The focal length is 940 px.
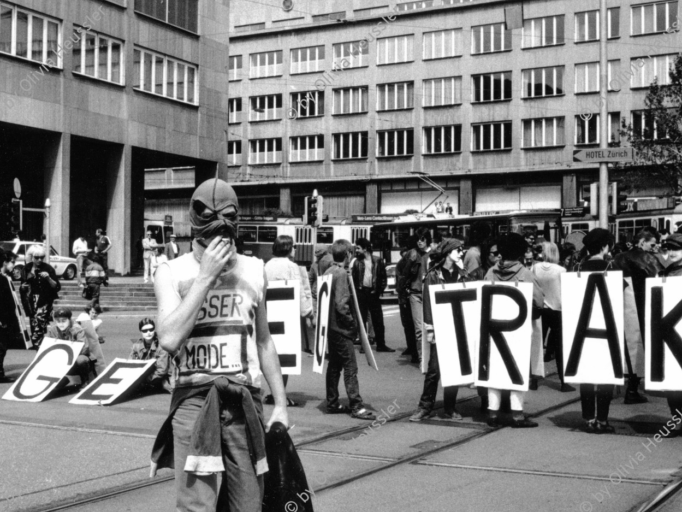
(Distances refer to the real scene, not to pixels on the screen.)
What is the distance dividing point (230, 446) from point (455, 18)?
55.7 m

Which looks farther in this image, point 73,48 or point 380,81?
point 380,81

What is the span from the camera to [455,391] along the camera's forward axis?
31.0ft

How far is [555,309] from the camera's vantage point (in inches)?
495

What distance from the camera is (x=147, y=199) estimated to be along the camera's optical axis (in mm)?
73066

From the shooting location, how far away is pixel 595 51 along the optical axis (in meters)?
52.7

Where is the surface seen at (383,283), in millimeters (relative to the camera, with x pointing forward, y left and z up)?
(16839, -757, -501)

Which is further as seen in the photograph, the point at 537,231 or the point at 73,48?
the point at 73,48

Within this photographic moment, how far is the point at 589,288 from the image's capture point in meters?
8.87

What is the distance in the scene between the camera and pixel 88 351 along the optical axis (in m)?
11.9

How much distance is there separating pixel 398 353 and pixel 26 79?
845 inches

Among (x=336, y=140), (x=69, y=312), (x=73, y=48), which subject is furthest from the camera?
(x=336, y=140)

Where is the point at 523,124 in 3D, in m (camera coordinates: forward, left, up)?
(55.20, -10.75, 7.75)

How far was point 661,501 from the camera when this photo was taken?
19.8ft

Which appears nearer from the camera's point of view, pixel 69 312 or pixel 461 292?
pixel 461 292

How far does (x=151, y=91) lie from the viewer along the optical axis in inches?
1519

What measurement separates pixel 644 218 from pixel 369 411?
23606 millimetres

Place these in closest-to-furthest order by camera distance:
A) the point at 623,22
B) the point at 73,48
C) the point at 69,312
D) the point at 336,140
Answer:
the point at 69,312 < the point at 73,48 < the point at 623,22 < the point at 336,140

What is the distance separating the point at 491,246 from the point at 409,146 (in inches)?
1805

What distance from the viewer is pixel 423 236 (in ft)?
46.1

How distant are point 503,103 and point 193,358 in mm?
53752

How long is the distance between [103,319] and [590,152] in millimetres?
12883

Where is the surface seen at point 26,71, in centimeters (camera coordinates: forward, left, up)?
(3253, 1090, 638)
